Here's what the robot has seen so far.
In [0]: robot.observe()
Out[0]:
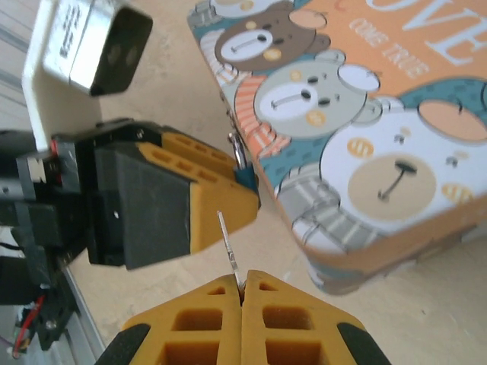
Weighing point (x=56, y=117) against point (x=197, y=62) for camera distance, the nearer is point (x=56, y=117).
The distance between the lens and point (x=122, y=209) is 13 cm.
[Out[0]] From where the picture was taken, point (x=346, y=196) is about 9 cm away.
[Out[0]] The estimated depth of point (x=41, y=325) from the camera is 38 cm.
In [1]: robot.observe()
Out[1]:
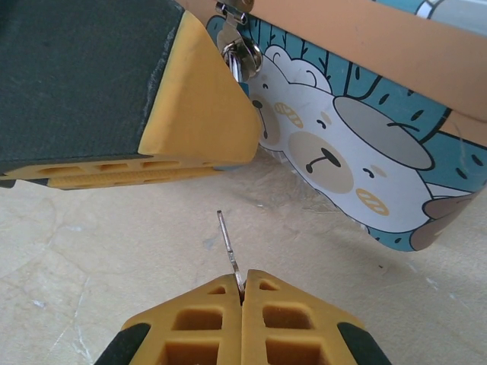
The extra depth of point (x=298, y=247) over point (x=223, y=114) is 7 cm.
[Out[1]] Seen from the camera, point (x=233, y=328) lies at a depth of 6 cm.
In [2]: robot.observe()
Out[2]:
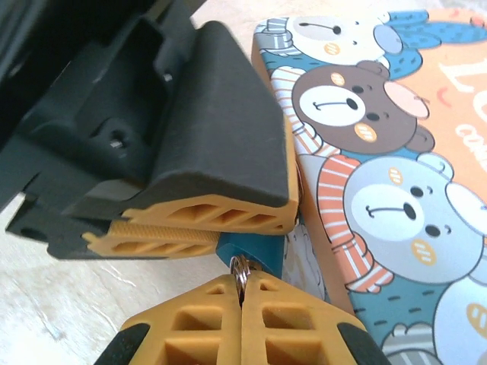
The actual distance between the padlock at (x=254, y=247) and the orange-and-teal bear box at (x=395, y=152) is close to 6 cm.
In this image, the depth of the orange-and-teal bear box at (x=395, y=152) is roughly 11 cm.
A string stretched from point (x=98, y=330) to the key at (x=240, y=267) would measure 9 cm.
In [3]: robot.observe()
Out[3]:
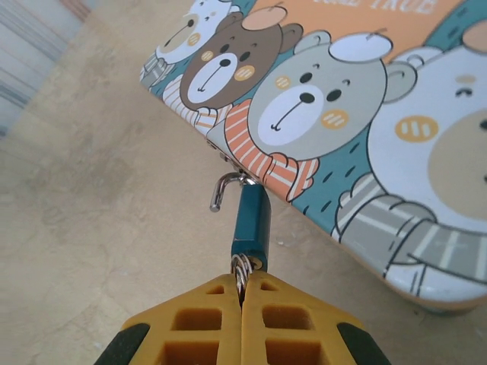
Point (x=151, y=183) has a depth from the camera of 24 cm.
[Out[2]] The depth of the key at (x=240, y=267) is 9 cm.
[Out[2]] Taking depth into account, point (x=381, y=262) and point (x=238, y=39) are 24 cm apart.
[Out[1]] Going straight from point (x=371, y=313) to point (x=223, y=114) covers 11 cm.
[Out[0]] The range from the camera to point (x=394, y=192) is 9 cm.
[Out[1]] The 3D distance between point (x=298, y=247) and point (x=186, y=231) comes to 6 cm.
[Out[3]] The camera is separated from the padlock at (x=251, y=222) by 10 cm.
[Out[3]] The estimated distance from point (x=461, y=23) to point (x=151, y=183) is 21 cm.
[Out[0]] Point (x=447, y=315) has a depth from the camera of 15 cm.
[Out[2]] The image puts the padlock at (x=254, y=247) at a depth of 10 cm.
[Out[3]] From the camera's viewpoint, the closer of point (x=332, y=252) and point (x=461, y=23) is point (x=461, y=23).
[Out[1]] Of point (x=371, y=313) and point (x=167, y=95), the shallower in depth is point (x=167, y=95).
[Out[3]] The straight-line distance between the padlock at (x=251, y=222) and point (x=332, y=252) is 6 cm.
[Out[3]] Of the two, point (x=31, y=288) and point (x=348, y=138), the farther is point (x=31, y=288).
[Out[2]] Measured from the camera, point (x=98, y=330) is 14 cm away.
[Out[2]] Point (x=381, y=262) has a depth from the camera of 9 cm.
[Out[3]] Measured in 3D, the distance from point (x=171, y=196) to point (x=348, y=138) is 16 cm.
